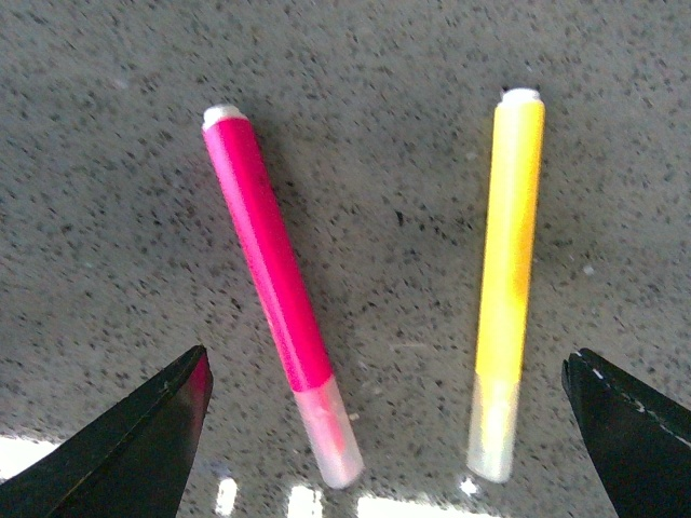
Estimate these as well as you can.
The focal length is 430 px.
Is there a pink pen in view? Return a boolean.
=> True
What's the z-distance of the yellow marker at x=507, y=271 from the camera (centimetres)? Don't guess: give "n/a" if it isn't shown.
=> 13.5 cm
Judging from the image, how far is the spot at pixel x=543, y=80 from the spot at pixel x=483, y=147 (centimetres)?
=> 3.1 cm
